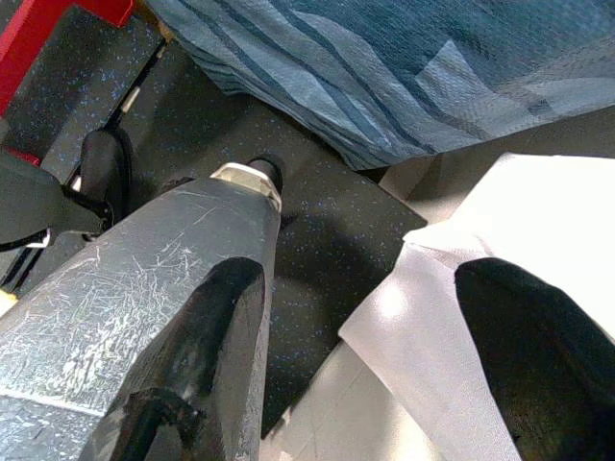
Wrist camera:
distance camera point (x=556, y=412)
0.065 m.
Guess how far the floor at (x=327, y=221) is from the lens.
0.612 m.
Work out which of point (x=110, y=35) and point (x=28, y=356) is closer to the camera.
Point (x=28, y=356).
Which is nearer to us in this shot, point (x=143, y=359) or point (x=58, y=256)?
Point (x=143, y=359).
What's the distance from my viewpoint to point (x=356, y=108)?
0.294 m.
camera to point (x=206, y=356) distance pls
0.062 m.
Tell me the distance between the floor at (x=327, y=221) and point (x=110, y=35).
0.407 m.
